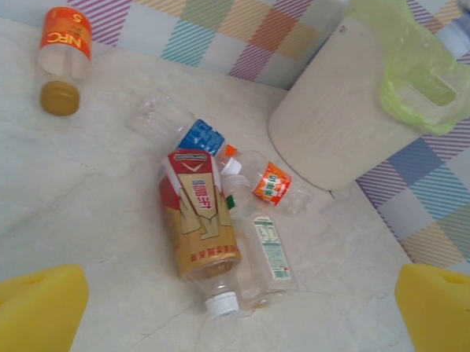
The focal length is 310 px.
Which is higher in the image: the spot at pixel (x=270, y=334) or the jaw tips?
The jaw tips.
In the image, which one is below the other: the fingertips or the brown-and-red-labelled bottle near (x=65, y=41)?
The fingertips.
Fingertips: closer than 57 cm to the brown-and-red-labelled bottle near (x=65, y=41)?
Yes.
